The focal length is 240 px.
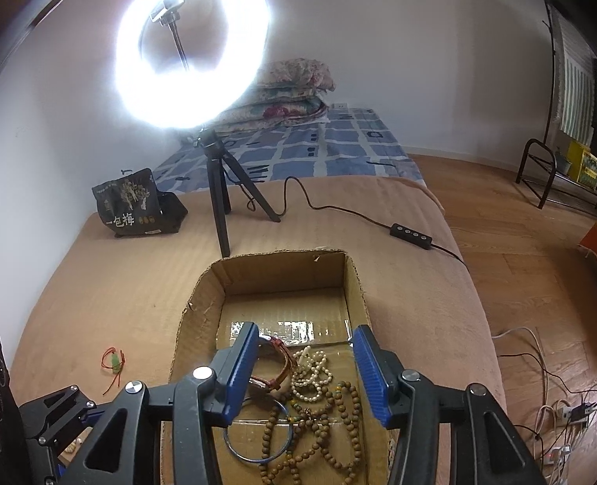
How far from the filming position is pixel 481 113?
1.117 m

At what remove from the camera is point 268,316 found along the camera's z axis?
27.3 cm

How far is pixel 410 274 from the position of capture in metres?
0.305

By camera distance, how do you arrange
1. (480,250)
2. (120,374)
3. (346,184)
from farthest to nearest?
(480,250) > (346,184) > (120,374)

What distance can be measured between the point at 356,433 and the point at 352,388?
4.9 centimetres

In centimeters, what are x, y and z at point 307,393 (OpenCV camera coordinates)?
(0.8, 14.4, 19.8)

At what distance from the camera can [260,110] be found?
0.975 meters

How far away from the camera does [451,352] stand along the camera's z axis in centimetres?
21.3

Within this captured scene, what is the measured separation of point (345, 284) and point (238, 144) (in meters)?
0.809

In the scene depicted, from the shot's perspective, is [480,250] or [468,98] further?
[468,98]

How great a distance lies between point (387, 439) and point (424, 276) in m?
0.233

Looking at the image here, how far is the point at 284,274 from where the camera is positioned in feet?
0.922

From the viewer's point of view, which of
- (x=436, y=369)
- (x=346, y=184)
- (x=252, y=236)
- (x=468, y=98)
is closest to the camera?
(x=436, y=369)

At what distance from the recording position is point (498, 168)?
1.318 m

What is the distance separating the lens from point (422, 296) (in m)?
0.276

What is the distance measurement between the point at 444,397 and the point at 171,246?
1.534 feet

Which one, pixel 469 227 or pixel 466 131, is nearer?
pixel 469 227

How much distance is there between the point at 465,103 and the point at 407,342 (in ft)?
5.570

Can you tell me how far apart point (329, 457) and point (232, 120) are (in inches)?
47.03

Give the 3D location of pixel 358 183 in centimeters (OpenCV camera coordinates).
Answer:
(12.6, -12.7, 49.4)

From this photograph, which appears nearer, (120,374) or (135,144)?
(120,374)

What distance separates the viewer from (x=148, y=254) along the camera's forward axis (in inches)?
16.16

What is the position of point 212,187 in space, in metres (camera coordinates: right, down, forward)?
(-0.132, -0.086, 0.346)
